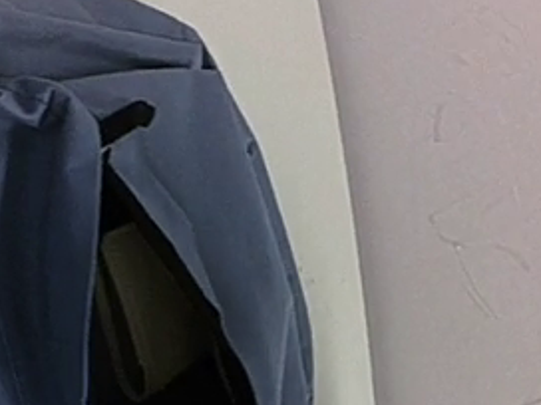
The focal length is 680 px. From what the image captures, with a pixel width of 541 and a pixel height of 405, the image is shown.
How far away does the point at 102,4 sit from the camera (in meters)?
0.339

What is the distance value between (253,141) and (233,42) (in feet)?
0.659

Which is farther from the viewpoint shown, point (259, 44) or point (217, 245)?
point (259, 44)

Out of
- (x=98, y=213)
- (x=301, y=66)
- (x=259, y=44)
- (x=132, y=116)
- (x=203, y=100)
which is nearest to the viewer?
(x=98, y=213)

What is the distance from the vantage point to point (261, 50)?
0.643m

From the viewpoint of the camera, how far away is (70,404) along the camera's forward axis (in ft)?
0.734

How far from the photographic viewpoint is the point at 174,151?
307mm

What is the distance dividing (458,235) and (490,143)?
0.110 m

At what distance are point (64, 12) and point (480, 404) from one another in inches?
24.70

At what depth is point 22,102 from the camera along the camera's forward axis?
0.763 ft

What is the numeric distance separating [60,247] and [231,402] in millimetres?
94

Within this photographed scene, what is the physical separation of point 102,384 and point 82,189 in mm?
85

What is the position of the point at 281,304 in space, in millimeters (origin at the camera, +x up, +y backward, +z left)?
(-55, -361, -6)

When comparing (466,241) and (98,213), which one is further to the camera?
(466,241)

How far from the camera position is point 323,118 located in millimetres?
752

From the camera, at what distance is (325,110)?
0.763 m

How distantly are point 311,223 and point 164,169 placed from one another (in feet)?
1.282

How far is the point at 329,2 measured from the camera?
840 mm

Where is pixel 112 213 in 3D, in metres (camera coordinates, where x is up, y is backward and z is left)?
(-0.004, -0.262, 0.062)

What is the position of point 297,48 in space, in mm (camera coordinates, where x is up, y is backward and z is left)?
(168, -728, -30)

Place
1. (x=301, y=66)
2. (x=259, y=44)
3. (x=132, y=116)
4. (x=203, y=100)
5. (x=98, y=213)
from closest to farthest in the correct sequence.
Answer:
1. (x=98, y=213)
2. (x=132, y=116)
3. (x=203, y=100)
4. (x=259, y=44)
5. (x=301, y=66)

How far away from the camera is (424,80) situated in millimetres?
780

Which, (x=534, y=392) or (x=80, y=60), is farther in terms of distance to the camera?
(x=534, y=392)
